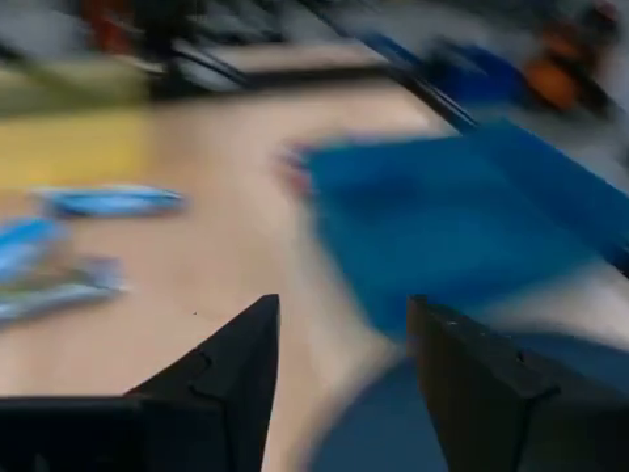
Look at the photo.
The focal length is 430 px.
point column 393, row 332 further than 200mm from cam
yes
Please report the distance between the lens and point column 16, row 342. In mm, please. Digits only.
304
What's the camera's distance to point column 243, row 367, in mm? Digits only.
67
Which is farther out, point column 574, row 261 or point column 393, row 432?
point column 574, row 261
